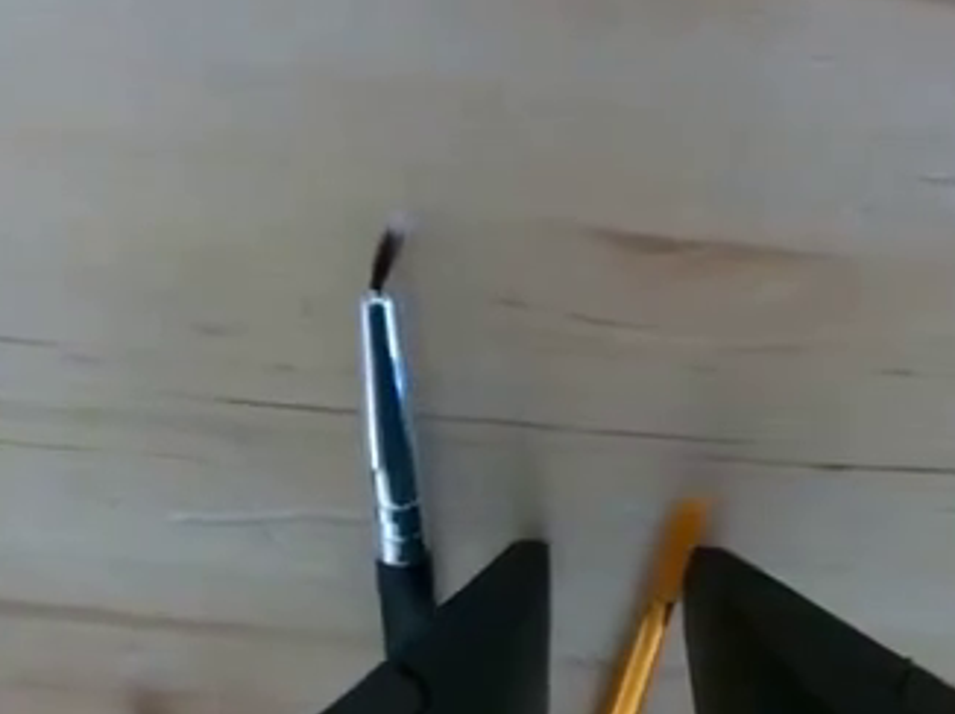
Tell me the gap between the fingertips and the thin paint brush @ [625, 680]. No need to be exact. 15 mm
